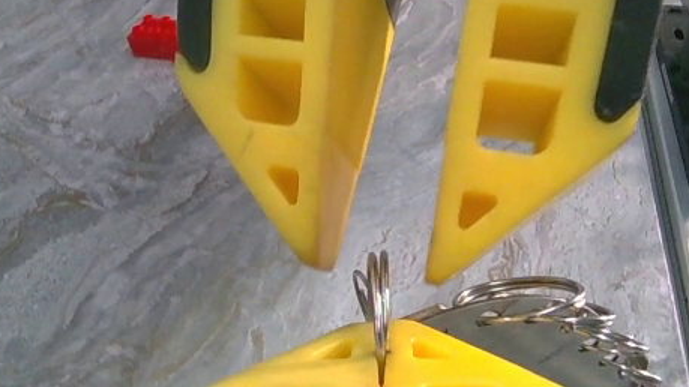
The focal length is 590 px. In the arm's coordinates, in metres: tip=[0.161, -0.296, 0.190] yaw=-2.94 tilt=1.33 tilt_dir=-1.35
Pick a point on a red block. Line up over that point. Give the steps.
Red block: pixel (153, 38)
Spot straight below the gripper: below the picture
Gap right in the picture ≈ -0.187 m
Gap up in the picture ≈ 0.360 m
Picture right, in the arm's axes = (cos(yaw), sin(yaw)) = (cos(-2.94), sin(-2.94)) = (-0.980, -0.200)
Picture up, in the arm's axes = (-sin(yaw), cos(yaw)) = (0.200, -0.980)
Move = gap right × picture right + gap up × picture up = -0.187 × (-0.980, -0.200) + 0.360 × (0.200, -0.980) = (0.255, -0.315) m
Target = tip + move = (0.161, -0.296) + (0.255, -0.315) = (0.416, -0.611) m
Distance to move = √(0.255² + (-0.315)²) = 0.405 m
Lined up to begin with (within 0.02 m)? 0.405 ≥ 0.02, so no
